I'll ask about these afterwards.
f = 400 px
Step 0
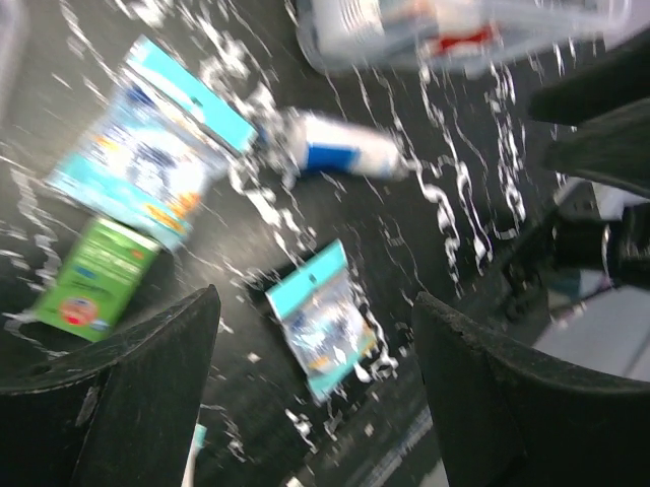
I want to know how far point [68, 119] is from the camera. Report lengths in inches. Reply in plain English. Roughly 8 inches from the viewpoint.
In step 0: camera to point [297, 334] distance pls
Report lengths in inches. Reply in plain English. 11 inches from the camera.
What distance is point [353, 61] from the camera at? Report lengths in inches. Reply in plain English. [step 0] Depth: 11 inches.
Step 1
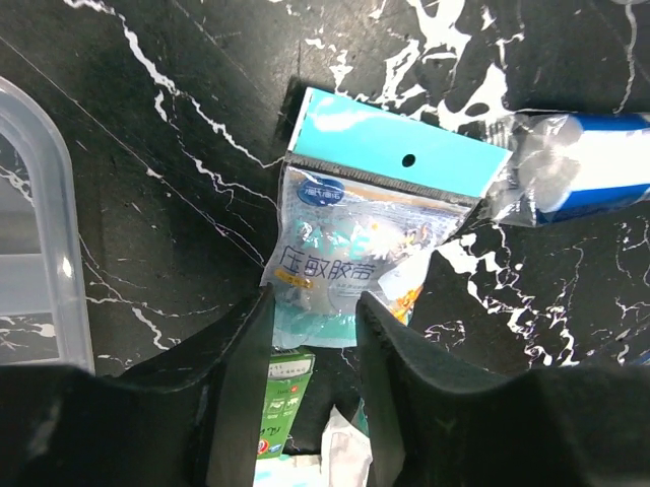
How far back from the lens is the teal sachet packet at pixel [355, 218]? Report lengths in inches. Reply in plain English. 5 inches.
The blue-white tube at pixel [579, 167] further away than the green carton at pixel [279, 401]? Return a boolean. False
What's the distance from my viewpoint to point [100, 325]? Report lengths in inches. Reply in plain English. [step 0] Around 8 inches.
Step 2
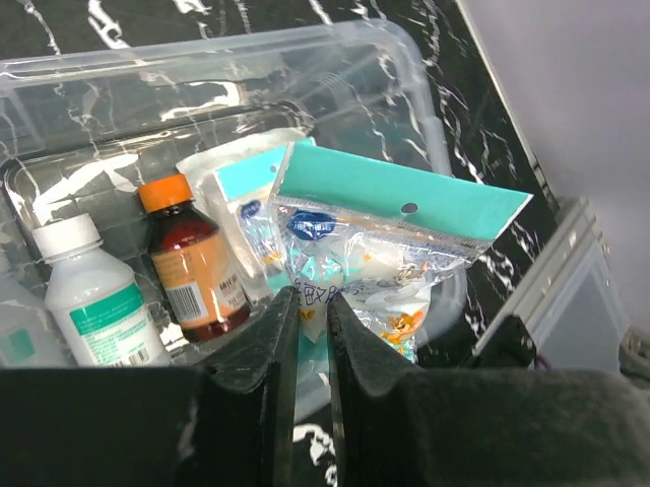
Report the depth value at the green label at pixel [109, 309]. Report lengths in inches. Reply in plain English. It's about 8 inches away.
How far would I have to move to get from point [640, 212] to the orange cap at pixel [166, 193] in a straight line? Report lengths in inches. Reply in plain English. They're about 20 inches apart.
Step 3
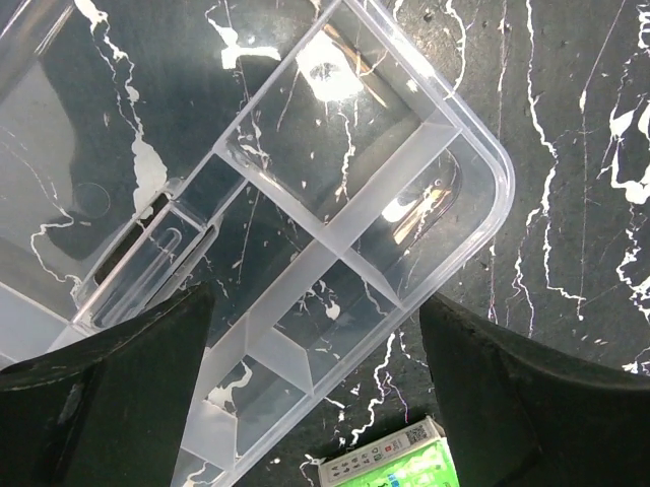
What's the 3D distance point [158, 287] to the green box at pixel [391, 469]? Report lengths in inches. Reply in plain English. Looks like 5 inches.
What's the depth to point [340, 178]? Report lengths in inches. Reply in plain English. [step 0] 12 inches.
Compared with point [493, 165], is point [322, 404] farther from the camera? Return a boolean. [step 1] True
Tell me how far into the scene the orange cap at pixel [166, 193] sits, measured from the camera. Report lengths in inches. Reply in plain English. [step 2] The depth is 9 inches.
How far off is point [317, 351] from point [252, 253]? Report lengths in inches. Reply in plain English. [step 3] Estimated: 2 inches.
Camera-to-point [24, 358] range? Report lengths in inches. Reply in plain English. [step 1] The depth is 5 inches.
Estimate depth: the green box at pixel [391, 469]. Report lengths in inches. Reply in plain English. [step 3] I'd say 7 inches.
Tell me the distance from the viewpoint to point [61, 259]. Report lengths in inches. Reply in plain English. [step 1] Roughly 5 inches from the viewpoint.
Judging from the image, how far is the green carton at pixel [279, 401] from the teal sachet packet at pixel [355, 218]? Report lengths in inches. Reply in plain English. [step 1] About 3 inches.
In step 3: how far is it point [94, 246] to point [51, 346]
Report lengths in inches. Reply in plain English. Around 2 inches.
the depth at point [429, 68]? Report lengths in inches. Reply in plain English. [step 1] Approximately 5 inches.
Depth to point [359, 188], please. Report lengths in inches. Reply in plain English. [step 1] That's 5 inches.
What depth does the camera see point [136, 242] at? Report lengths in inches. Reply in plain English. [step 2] 10 inches, roughly.
